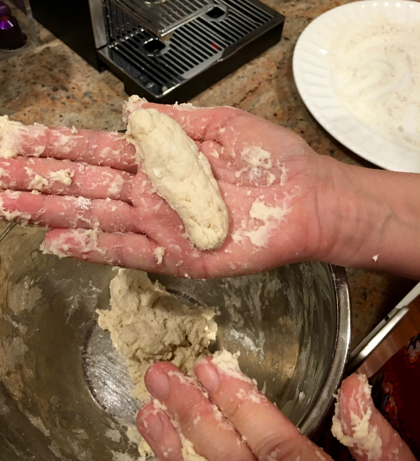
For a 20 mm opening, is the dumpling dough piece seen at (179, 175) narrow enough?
no
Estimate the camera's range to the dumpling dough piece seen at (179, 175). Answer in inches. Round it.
Around 12 in.
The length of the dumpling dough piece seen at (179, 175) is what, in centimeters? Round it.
Best guess, 8 cm.
